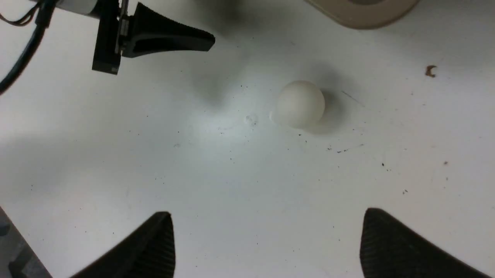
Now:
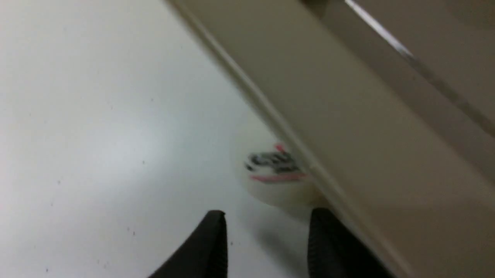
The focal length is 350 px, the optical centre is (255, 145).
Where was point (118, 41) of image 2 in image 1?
out of view
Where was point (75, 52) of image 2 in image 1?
out of view
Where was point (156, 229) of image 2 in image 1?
[240, 60]
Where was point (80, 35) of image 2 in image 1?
out of view
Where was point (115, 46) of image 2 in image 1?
out of view
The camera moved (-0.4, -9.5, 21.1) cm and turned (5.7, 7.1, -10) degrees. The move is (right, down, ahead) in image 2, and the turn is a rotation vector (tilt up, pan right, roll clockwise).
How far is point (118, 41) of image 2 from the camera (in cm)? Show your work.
In image 1: out of view, so can't triangulate
Depth by eye ≈ 19.1 cm
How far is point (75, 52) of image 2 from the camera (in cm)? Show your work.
In image 1: out of view, so can't triangulate
Depth by eye ≈ 19.6 cm
